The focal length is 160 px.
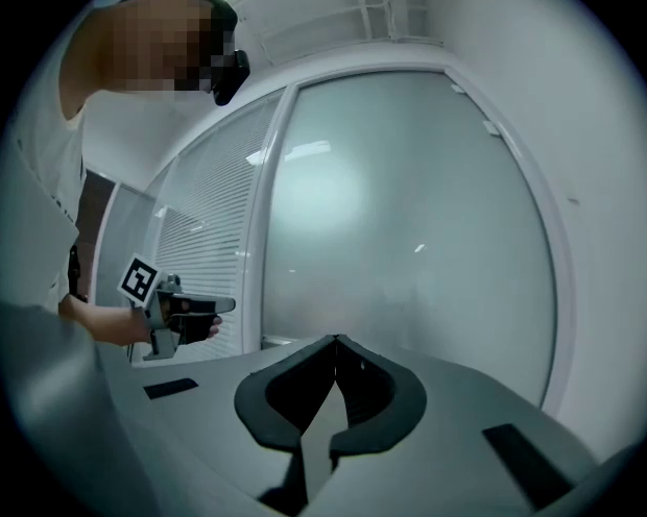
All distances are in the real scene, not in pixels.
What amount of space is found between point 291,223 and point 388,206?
292 mm

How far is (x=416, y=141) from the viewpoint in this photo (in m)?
0.410

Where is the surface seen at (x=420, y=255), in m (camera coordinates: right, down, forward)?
(0.238, -0.007, 0.350)

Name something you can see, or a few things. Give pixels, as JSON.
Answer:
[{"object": "glass", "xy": [410, 225]}]

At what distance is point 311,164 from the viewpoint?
509 mm

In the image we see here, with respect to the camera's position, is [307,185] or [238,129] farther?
[238,129]

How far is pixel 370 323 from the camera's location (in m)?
0.356

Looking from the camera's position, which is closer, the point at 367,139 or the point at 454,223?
the point at 454,223

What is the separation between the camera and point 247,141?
1.999 feet

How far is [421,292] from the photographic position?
0.333m

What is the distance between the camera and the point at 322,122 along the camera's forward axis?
548mm

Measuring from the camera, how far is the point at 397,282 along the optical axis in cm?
35.6

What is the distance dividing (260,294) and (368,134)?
2.168ft

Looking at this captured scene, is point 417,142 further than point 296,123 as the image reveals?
No

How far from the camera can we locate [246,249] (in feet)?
1.532

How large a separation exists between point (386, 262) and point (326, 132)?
0.553 m

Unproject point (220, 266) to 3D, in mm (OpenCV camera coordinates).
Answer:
(-358, 27, 496)

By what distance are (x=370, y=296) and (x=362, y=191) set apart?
0.298m
